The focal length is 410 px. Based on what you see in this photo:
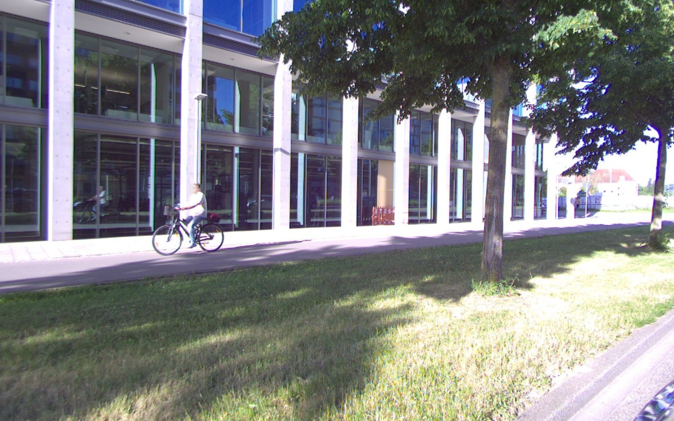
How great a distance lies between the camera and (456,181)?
27775 mm

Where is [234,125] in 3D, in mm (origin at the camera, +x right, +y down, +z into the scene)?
(-4797, -3869, 19080)

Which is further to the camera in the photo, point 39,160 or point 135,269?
point 39,160

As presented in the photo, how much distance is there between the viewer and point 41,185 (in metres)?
14.0

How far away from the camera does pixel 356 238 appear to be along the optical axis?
45.8ft

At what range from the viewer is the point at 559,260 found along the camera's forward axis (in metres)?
9.66

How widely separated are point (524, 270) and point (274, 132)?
11.1 m

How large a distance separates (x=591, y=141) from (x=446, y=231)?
21.1ft

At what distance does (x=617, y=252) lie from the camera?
1135 centimetres

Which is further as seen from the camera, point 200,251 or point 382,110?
point 200,251

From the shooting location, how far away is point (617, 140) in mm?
14948

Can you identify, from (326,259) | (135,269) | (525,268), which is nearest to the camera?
(135,269)

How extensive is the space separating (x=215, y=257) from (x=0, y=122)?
8.53m

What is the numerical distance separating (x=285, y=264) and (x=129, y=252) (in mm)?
3950

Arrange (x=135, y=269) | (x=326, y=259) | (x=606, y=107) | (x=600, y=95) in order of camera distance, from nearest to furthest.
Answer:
(x=135, y=269) → (x=326, y=259) → (x=606, y=107) → (x=600, y=95)

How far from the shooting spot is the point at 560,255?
34.6 feet

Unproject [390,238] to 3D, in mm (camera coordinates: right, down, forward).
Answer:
(1825, 941, 14106)

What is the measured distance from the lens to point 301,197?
2161cm

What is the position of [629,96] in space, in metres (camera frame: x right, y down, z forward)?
(8.24, -3.09, 11.47)

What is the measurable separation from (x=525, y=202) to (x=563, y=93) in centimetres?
2219

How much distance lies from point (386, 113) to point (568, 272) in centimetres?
461

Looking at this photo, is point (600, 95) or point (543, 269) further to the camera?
point (600, 95)

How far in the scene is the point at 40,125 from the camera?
12760 millimetres
